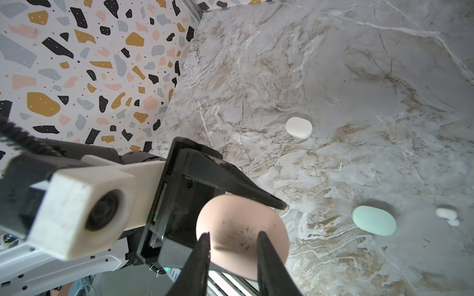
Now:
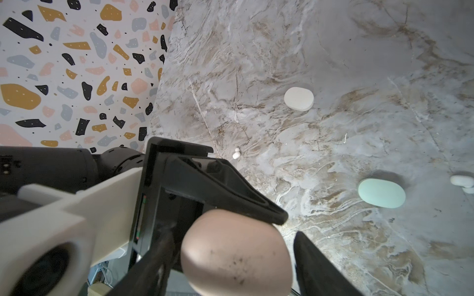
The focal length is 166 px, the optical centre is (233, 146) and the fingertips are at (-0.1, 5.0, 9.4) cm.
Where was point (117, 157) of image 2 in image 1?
[137, 158]
